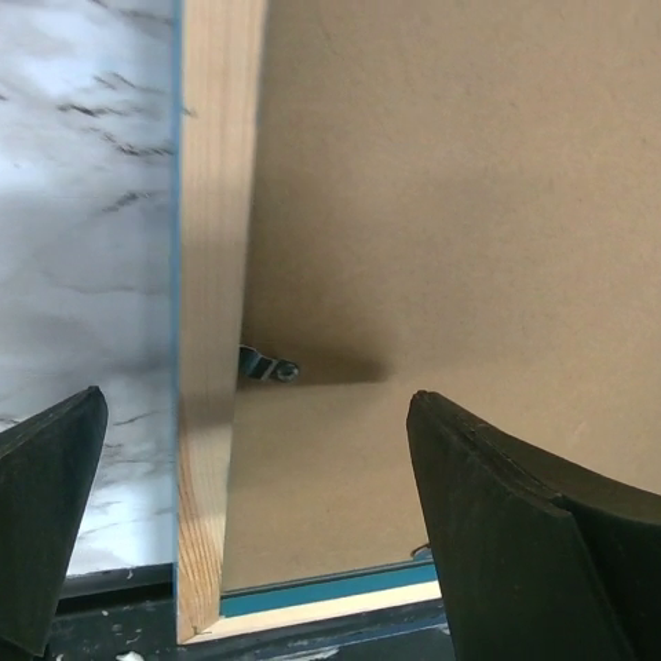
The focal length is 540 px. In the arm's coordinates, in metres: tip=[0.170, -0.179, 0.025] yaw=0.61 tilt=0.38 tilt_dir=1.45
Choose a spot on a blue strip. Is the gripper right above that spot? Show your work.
Blue strip: pixel (248, 602)
Spot straight below the gripper: (252, 387)
Offset right in the image ≈ -0.006 m
Offset up in the image ≈ -0.104 m
Image right, in the arm's axes = (cos(yaw), sin(yaw)) = (cos(0.61), sin(0.61)) = (0.820, 0.573)
Image up, in the arm's axes = (-sin(yaw), cos(yaw)) = (-0.573, 0.820)
Move = offset right · image right + offset up · image up = -0.006 · (0.820, 0.573) + (-0.104) · (-0.573, 0.820) = (0.055, -0.089) m
Target = tip + move = (0.170, -0.179) + (0.055, -0.089) = (0.225, -0.268) m
Distance to move = √(0.055² + (-0.089)²) = 0.105 m
Lined up (within 0.02 m)? 0.105 ≥ 0.02, so no
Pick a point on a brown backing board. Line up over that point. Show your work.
Brown backing board: pixel (485, 226)
Spot straight below the gripper: (252, 387)
Offset right in the image ≈ 0.065 m
Offset up in the image ≈ 0.042 m
Image right, in the arm's axes = (cos(yaw), sin(yaw)) = (cos(0.61), sin(0.61)) = (0.820, 0.573)
Image up, in the arm's axes = (-sin(yaw), cos(yaw)) = (-0.573, 0.820)
Move = offset right · image right + offset up · image up = 0.065 · (0.820, 0.573) + 0.042 · (-0.573, 0.820) = (0.029, 0.072) m
Target = tip + move = (0.170, -0.179) + (0.029, 0.072) = (0.199, -0.107) m
Distance to move = √(0.029² + 0.072²) = 0.078 m
Lined up before the move (within 0.02 m)? 0.078 ≥ 0.02, so no
